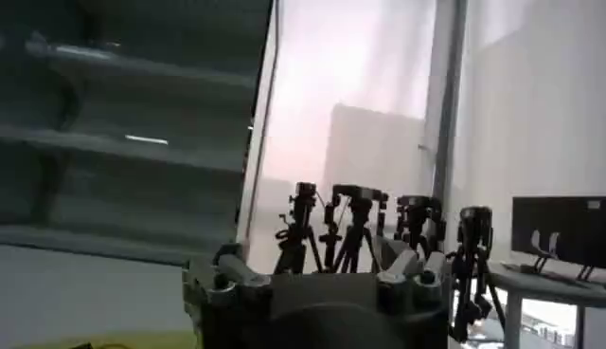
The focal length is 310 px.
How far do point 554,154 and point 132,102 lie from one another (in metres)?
2.454

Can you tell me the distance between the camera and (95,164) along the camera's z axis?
148.6cm

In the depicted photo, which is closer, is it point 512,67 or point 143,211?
point 143,211

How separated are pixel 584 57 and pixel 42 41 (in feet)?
9.710

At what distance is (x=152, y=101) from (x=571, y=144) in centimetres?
246.8

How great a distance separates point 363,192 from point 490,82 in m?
1.245

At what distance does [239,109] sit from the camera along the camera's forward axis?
1.582 meters

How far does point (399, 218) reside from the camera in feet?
5.168

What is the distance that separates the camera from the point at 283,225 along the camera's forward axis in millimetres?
1616

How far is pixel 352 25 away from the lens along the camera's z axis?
6.227 ft

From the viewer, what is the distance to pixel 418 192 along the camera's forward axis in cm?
188.1

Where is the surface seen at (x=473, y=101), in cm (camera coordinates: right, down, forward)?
(103.6, -49.3, 193.3)

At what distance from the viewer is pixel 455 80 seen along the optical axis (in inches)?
74.11

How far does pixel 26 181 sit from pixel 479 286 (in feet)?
6.387

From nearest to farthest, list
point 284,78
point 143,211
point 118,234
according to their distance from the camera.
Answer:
point 118,234 < point 143,211 < point 284,78

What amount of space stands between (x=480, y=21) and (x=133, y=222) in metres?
2.308

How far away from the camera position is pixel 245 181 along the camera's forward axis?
1.095 meters

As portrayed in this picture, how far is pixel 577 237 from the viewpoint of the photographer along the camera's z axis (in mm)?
1467

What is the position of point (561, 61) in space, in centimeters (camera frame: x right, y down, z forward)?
(162.4, -76.1, 198.2)

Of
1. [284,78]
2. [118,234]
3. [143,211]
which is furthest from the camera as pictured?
[284,78]

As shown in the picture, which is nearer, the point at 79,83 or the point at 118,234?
the point at 118,234

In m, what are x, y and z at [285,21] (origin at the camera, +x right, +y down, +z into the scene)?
(-0.126, -0.941, 1.850)

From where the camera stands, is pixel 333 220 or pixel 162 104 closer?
pixel 333 220
